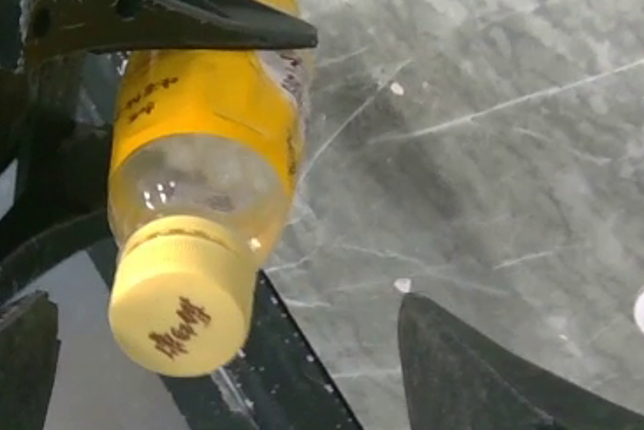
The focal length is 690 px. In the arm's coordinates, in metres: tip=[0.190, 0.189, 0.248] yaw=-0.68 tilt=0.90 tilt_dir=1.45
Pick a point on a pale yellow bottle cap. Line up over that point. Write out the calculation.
Pale yellow bottle cap: at (182, 293)
Where the gripper would land: (227, 304)
Error right in the image ~ -0.002 m
Error up in the image ~ 0.005 m
Image right, in the arm's axes = (cos(yaw), sin(yaw)) = (cos(-0.68), sin(-0.68)) = (0.778, -0.629)
Image up, in the arm's axes = (-sin(yaw), cos(yaw)) = (0.629, 0.778)
Move = error right * image right + error up * image up = -0.002 * (0.778, -0.629) + 0.005 * (0.629, 0.778) = (0.002, 0.005) m
New position = tip + move = (0.190, 0.189) + (0.002, 0.005) = (0.192, 0.194) m
Length of the move = sqrt(0.002**2 + 0.005**2) = 0.005 m
Lined up already (within 0.02 m)? 0.005 < 0.02, so yes
